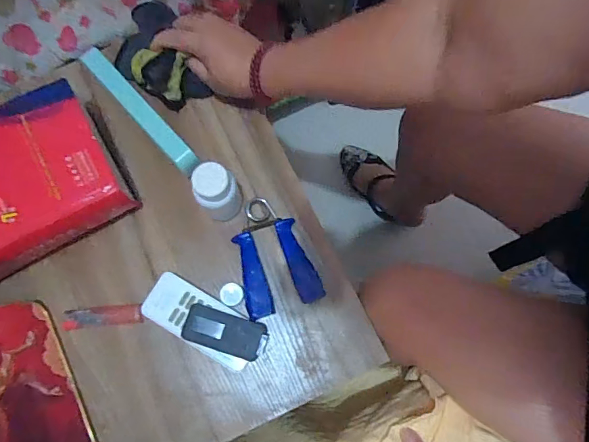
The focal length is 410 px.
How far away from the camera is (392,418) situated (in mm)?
455

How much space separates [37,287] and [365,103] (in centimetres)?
40.7

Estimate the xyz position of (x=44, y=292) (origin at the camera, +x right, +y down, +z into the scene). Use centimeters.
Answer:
(-28.4, 8.2, 45.7)

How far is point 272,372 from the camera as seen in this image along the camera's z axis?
448mm

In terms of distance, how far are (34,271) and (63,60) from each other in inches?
11.02

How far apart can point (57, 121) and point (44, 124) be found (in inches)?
0.48

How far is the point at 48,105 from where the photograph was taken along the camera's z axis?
439mm

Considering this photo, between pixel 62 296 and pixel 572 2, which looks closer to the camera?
pixel 572 2

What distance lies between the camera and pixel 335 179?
39.25 inches

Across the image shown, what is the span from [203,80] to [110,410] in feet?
1.27

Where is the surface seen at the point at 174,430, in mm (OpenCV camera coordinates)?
(-129, 226, 432)

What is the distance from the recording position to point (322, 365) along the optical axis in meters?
0.45

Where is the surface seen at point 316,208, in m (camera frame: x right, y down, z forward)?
(0.049, -0.028, 0.960)

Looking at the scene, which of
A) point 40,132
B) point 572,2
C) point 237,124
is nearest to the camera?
point 572,2

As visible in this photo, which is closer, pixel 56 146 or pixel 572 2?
pixel 572 2

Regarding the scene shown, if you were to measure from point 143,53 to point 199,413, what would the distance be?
16.74 inches

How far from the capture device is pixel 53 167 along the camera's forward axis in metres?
0.42

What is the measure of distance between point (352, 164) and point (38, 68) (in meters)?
0.66

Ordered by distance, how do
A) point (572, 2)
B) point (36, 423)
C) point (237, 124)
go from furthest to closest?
point (237, 124), point (36, 423), point (572, 2)

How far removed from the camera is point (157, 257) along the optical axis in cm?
47.3

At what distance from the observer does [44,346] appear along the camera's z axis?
43.2 centimetres

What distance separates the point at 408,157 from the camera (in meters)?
0.54
